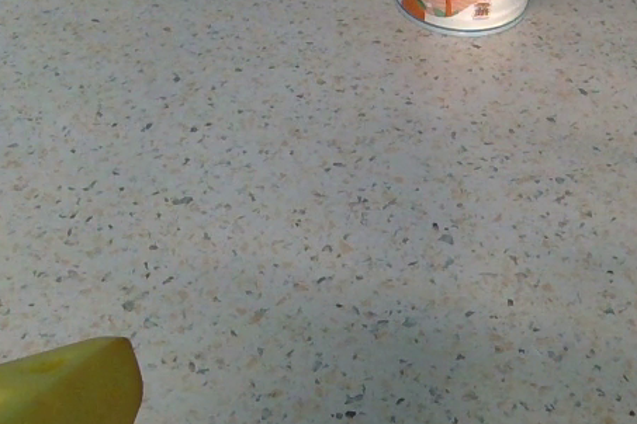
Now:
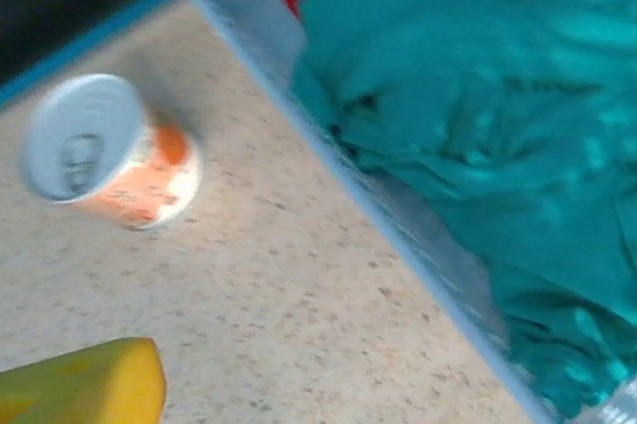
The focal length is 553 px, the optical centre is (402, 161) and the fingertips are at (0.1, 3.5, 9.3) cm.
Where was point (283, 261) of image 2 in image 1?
[557, 133]
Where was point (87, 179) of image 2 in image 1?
out of view
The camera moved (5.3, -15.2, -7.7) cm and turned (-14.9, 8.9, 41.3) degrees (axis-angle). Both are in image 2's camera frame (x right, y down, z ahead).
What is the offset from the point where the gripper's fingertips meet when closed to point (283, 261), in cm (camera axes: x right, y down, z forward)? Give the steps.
In image 1: (557, 133)
Lens distortion: small
With the camera's turn undone = (557, 133) rotated by (14.9, -8.9, -41.3) degrees = (371, -73)
Disparity in y = -73 - 261 = -334 px
Pixels from centre = -73 - 161 = -234 px
Depth = (focal length · move down - pixels from centre · move ahead) / disparity = (553 · (-15.2) - (-234) · (-7.7)) / (-334) = (-8405.6 - 1801.8) / (-334) = -10207.4 / (-334) = 30.6 cm
Right of the camera = (x - centre x) · depth / focal length = (283 - 402) · 30.6 / 553 = -6.6 cm
Down from the camera = (y - centre y) · depth / focal length = (261 - 161) · 30.6 / 553 = 5.5 cm
From the fingertips = (right, down, depth) - fingertips = (-6.6, 5.5, 30.6) - (0.1, 3.5, 9.3) = (-6.7, 2.0, 21.3) cm
Between the fingers? no
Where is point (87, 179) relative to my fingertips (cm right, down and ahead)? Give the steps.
In image 1: out of view, so can't triangulate
Depth by eye ≈ 28.2 cm
Right of the camera ≈ -16.3 cm
Down from the camera ≈ 0.9 cm
From the fingertips = (right, down, depth) - fingertips = (-16.3, 0.9, 28.2) - (0.1, 3.5, 9.3) = (-16.4, -2.6, 18.9) cm
Between the fingers? no
